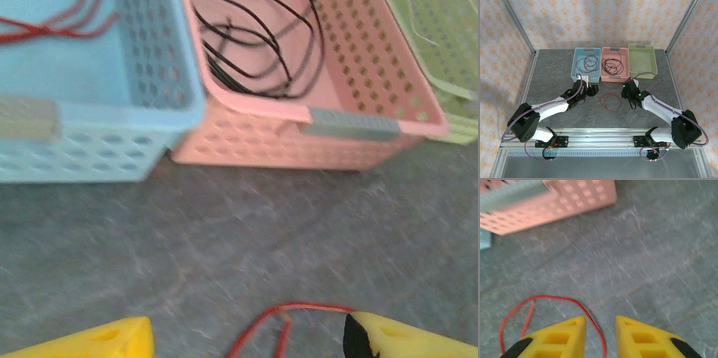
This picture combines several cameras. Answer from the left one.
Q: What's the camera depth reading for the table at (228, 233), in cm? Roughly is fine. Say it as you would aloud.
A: Twenty-five centimetres.
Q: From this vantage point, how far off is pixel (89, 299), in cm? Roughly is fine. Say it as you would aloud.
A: Nineteen centimetres.
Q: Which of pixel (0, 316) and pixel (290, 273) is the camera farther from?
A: Pixel (290, 273).
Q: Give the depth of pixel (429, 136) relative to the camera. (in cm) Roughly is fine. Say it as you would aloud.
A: Twenty-seven centimetres.
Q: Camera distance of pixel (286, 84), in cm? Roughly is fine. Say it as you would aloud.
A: Thirty-four centimetres.
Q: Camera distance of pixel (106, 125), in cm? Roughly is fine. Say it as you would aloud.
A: Fifteen centimetres.
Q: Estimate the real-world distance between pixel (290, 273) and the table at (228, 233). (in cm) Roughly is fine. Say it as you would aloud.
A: Five centimetres.
